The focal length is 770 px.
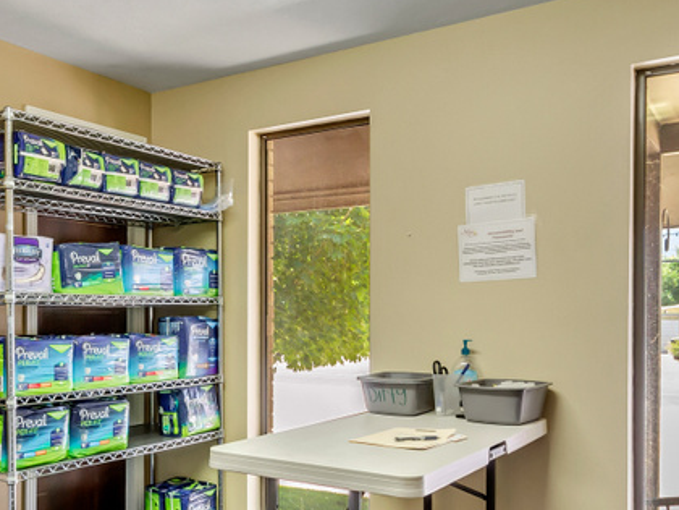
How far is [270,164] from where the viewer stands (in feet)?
12.3

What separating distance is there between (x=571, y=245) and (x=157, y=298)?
1.66 metres

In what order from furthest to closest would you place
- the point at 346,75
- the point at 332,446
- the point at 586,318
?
1. the point at 346,75
2. the point at 586,318
3. the point at 332,446

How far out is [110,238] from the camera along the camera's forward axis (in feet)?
12.1

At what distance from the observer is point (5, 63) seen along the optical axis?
125 inches

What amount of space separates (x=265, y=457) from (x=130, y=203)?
1.58m

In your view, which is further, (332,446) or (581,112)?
(581,112)

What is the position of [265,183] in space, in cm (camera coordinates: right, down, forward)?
(-37, -34, 374)

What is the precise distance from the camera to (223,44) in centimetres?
332

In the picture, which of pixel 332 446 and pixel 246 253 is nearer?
pixel 332 446

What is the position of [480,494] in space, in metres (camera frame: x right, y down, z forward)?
(0.51, 0.90, 2.94)

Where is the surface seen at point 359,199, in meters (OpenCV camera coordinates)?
(0.07, -0.24, 3.50)

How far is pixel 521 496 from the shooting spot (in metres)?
2.98

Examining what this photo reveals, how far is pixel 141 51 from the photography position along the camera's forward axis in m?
3.34

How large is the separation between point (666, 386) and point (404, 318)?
965mm

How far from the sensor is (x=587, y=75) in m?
2.96

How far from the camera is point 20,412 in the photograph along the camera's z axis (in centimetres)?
263

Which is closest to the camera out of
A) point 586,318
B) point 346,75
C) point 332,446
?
point 332,446

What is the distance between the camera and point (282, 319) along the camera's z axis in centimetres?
369

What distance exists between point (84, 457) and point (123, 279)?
2.47 feet

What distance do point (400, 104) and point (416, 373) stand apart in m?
1.10

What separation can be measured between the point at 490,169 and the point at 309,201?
35.3 inches
